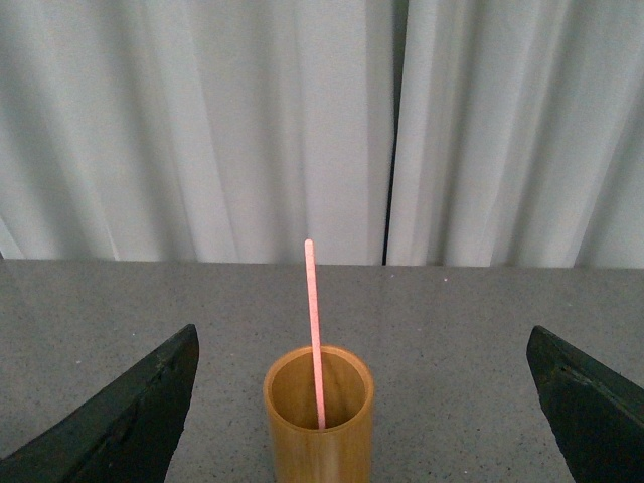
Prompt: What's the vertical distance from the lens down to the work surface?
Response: 35.8 cm

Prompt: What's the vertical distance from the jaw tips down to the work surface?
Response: 28.9 cm

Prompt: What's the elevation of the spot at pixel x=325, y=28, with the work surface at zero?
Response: 34.9 cm

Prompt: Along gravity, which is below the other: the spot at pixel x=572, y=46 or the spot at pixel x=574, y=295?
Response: the spot at pixel x=574, y=295

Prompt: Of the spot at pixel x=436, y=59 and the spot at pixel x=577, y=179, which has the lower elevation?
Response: the spot at pixel x=577, y=179

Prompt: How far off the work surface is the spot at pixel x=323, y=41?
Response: 33.5 cm

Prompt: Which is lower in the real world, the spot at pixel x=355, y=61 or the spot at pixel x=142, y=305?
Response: the spot at pixel x=142, y=305

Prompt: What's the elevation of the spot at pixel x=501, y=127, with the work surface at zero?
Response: 22.7 cm

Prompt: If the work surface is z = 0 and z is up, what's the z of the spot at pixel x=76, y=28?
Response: 35.5 cm

